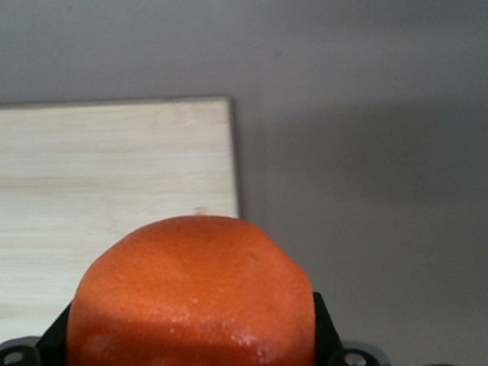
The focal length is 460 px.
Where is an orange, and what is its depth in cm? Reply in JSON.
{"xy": [192, 321], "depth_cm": 10.6}
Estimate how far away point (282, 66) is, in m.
0.32
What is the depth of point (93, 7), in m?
0.32
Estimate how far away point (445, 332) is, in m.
0.39
